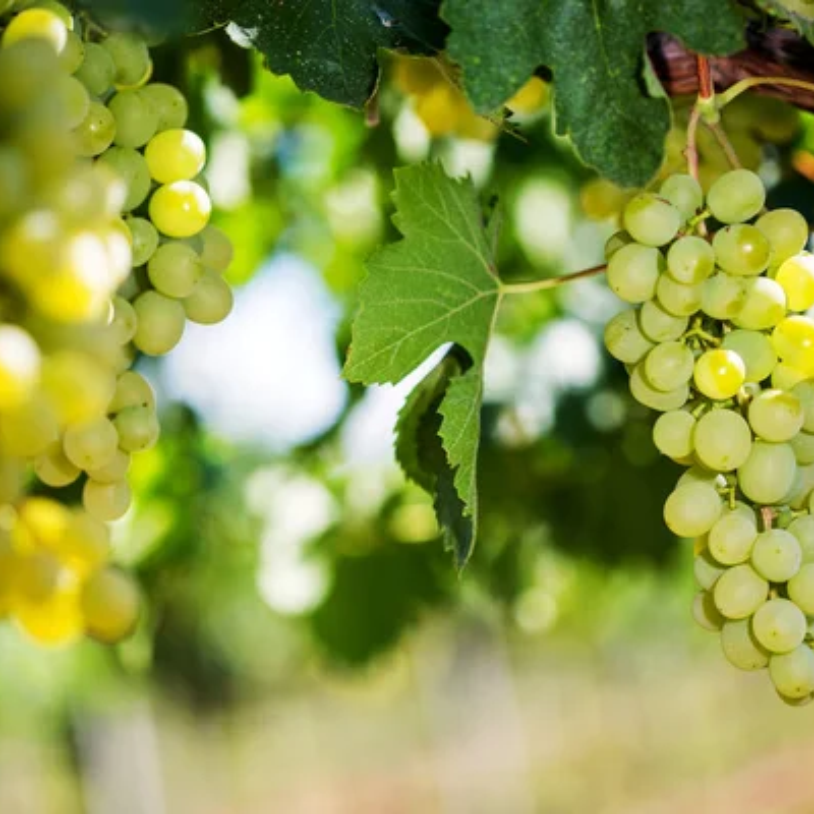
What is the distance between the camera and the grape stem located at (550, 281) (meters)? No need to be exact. 0.62
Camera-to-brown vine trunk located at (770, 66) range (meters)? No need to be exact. 0.60
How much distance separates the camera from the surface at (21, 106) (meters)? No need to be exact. 0.44
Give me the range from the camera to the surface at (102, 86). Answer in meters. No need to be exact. 0.52
